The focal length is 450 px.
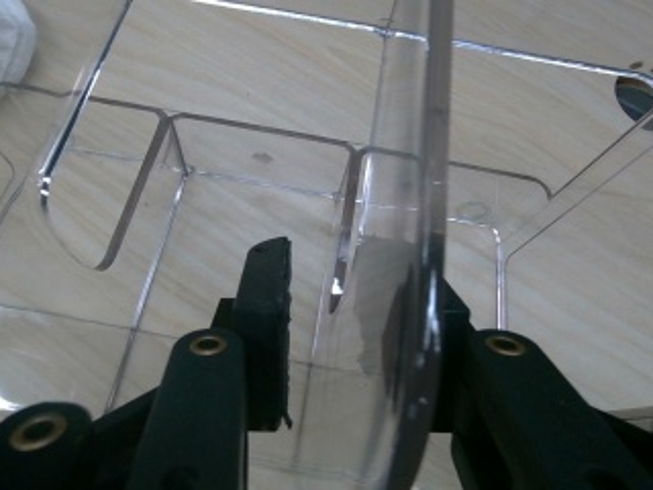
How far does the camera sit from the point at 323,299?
0.653ft

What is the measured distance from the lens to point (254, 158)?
22.3cm

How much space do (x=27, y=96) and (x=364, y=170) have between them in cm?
18.1

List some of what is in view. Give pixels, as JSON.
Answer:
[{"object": "upright clear wall", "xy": [417, 154]}]

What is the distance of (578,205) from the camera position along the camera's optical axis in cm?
23.4

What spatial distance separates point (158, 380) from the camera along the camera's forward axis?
0.581 feet

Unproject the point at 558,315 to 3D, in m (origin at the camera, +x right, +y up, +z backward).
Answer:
(0.105, -0.032, -0.209)

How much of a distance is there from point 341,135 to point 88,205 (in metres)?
0.130

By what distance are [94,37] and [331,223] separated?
17.3cm

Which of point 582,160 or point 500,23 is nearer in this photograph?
point 582,160

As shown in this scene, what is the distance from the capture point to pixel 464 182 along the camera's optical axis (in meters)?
0.231

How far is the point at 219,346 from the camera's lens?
0.230ft

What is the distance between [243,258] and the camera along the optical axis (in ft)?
0.662

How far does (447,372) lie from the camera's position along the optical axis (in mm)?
75

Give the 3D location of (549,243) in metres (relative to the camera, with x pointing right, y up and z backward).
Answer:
(0.108, 0.001, -0.223)

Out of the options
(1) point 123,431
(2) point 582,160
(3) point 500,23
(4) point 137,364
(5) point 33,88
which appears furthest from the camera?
(3) point 500,23

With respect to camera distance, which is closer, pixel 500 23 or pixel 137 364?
pixel 137 364

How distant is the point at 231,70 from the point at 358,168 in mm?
91
